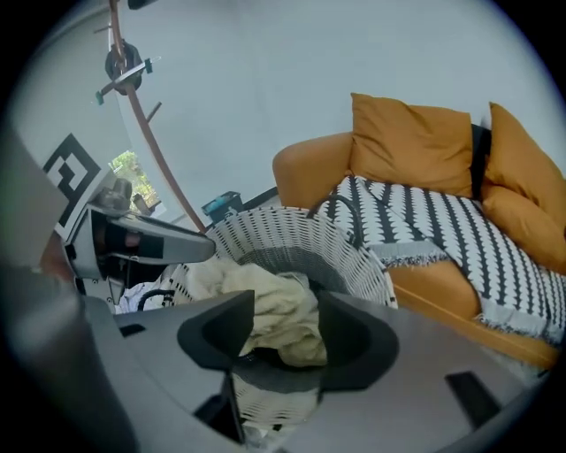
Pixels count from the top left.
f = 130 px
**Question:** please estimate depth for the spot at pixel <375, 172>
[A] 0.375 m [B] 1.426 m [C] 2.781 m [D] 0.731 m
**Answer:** [A]

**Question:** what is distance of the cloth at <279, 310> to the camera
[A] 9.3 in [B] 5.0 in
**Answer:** [A]

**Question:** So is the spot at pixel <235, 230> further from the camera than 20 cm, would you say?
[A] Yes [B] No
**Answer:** [A]

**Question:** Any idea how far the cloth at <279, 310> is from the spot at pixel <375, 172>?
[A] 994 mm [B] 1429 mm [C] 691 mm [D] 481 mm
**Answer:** [D]

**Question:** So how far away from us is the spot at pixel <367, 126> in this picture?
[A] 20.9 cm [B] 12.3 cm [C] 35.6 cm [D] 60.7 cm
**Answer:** [C]

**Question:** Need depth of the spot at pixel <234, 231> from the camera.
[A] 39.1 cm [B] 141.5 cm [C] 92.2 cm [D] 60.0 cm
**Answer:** [A]

